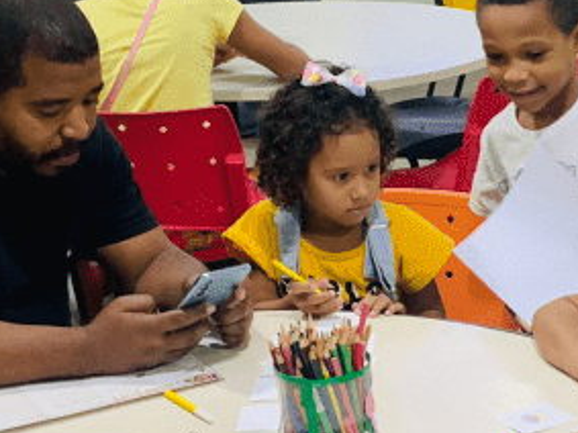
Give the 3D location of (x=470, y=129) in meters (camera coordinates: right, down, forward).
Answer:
(0.42, -0.20, 3.32)

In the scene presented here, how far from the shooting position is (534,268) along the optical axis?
89.0 inches

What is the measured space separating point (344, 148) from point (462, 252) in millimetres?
380

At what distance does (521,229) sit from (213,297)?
1.78 ft

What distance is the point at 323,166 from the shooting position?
99.3 inches

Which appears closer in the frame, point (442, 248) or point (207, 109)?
point (442, 248)

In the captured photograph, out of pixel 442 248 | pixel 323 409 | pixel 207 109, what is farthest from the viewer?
pixel 207 109

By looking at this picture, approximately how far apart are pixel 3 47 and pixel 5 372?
46 cm

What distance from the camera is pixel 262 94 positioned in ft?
12.0

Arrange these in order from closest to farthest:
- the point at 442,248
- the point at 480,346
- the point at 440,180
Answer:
the point at 480,346, the point at 442,248, the point at 440,180

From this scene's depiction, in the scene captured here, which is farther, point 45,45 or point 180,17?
point 180,17

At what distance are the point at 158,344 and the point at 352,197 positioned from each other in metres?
0.60

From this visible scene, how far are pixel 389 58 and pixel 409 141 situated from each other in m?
0.38

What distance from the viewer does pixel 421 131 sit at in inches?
165

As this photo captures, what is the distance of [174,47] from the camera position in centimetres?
349

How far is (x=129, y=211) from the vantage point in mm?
2351

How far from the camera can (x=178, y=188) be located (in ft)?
10.5

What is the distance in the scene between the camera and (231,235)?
8.45ft

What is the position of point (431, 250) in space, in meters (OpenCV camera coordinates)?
(0.26, 0.06, 2.55)

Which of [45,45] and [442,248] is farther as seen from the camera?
[442,248]

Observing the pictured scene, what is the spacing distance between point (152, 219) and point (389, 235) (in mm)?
427

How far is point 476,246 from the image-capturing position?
2.24 meters

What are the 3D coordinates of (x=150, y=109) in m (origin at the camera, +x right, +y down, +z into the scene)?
(-0.33, -0.26, 3.53)
